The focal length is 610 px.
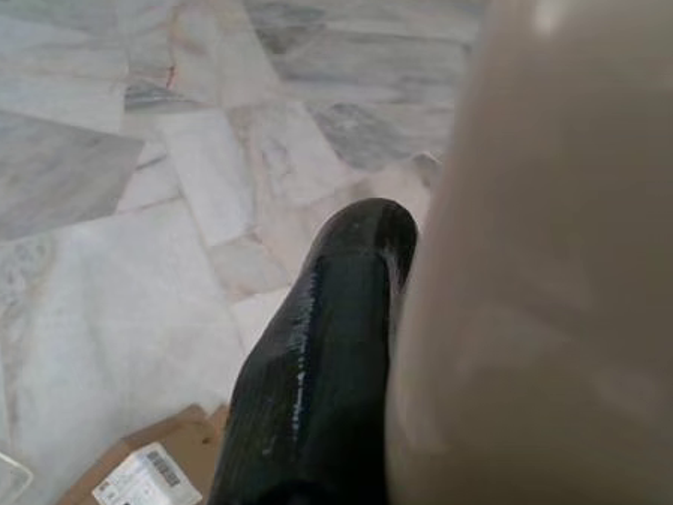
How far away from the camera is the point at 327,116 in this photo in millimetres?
1248

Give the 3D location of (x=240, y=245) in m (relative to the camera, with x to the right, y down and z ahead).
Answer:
(-0.156, -0.013, 1.003)

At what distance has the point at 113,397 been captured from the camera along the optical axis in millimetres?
823

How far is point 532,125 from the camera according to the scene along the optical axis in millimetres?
60

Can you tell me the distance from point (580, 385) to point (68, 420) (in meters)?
0.844

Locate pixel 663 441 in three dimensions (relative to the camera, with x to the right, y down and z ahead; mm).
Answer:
(34, 19, 63)

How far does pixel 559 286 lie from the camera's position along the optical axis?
6.3 cm

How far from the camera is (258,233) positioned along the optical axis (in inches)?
40.32

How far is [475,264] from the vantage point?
68 millimetres

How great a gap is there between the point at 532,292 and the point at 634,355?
0.46 inches

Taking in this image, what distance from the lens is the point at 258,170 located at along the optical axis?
112.0cm

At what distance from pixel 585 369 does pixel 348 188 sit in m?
1.066

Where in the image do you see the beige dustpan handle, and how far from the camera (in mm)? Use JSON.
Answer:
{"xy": [627, 239], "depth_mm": 58}

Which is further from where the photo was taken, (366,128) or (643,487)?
(366,128)

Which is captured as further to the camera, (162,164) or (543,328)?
(162,164)

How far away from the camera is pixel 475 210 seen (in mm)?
66
